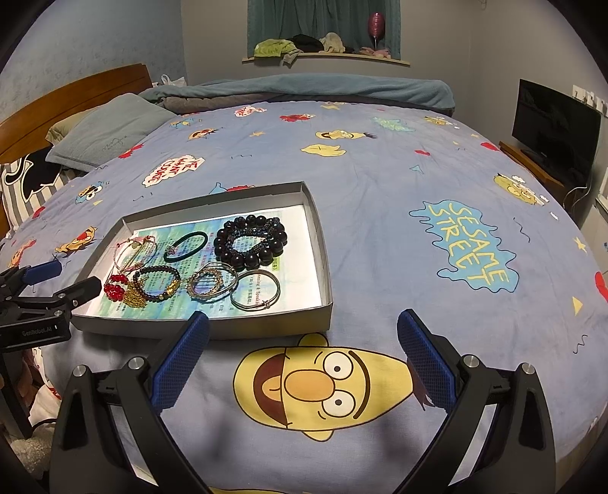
The estimated distance from the spot at pixel [225, 224] to the bed seen at [380, 198] is 21.4 cm.
The distance between the lens and the bed seen at [380, 198] is 31.5 cm.
By my estimate, the spot at pixel [225, 224] is 27.5 cm from the camera.
Between the spot at pixel [332, 134] and the spot at pixel [469, 404], the one closer to the camera is the spot at pixel [469, 404].
The camera sees the spot at pixel [199, 90] at a depth of 102.9 cm.
Looking through the camera, the spot at pixel [195, 432] is about 13.0 cm away.
